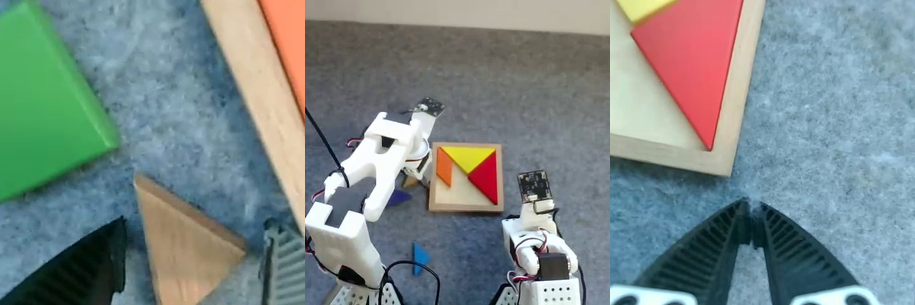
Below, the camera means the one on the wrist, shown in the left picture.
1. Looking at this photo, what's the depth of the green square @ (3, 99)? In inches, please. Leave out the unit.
3.7
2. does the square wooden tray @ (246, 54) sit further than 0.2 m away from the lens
No.
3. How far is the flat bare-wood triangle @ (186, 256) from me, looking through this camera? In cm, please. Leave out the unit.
11.0
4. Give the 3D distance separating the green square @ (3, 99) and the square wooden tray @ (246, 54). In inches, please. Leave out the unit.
2.0
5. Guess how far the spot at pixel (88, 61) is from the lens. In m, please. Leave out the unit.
0.100
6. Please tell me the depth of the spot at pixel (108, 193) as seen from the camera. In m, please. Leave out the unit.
0.115
